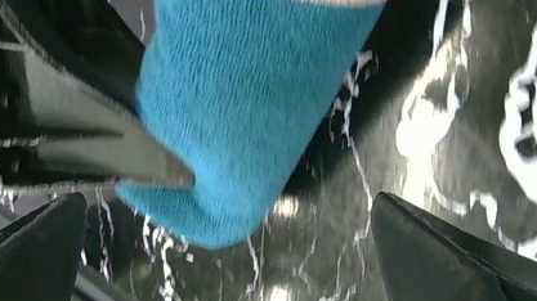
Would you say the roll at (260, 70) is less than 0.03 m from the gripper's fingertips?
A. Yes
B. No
B

